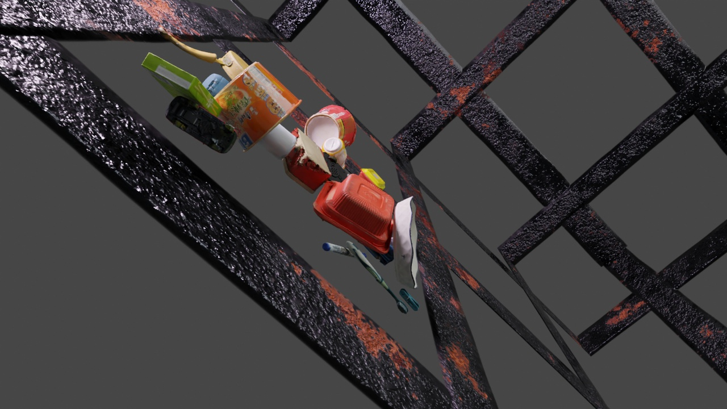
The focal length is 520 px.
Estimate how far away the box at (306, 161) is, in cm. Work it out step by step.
Opposite edges: (291, 133), (331, 172)
Physical span parallel to the image plane: about 12.7 cm
Span in pixels = sqrt((331 - 291)^2 + (172 - 133)^2) = 56 px
Distance from the camera = focal length * physical span / span in pixels = 520 * 12.7 / 56 = 117.9 cm
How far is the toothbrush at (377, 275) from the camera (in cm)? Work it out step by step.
Opposite edges: (346, 242), (407, 312)
Physical span parallel to the image plane: about 18.1 cm
Span in pixels = sqrt((407 - 346)^2 + (312 - 242)^2) = 93 px
Distance from the camera = focal length * physical span / span in pixels = 520 * 18.1 / 93 = 101.2 cm
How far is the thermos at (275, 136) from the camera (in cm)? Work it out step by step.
Opposite edges: (205, 79), (290, 151)
Physical span parallel to the image plane: about 23.3 cm
Span in pixels = sqrt((290 - 205)^2 + (151 - 79)^2) = 111 px
Distance from the camera = focal length * physical span / span in pixels = 520 * 23.3 / 111 = 109.2 cm
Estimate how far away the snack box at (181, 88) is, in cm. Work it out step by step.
Opposite edges: (141, 64), (221, 107)
Physical span parallel to the image plane: about 15.1 cm
Span in pixels = sqrt((221 - 141)^2 + (107 - 64)^2) = 91 px
Distance from the camera = focal length * physical span / span in pixels = 520 * 15.1 / 91 = 86.3 cm
